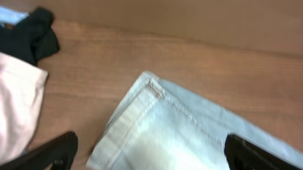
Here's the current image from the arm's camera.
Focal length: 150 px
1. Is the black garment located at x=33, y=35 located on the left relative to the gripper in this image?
yes
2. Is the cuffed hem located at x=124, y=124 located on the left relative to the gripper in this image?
yes
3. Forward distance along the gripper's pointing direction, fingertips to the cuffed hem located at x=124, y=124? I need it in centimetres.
15.4
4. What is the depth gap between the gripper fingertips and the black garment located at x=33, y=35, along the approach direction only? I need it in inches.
9.0
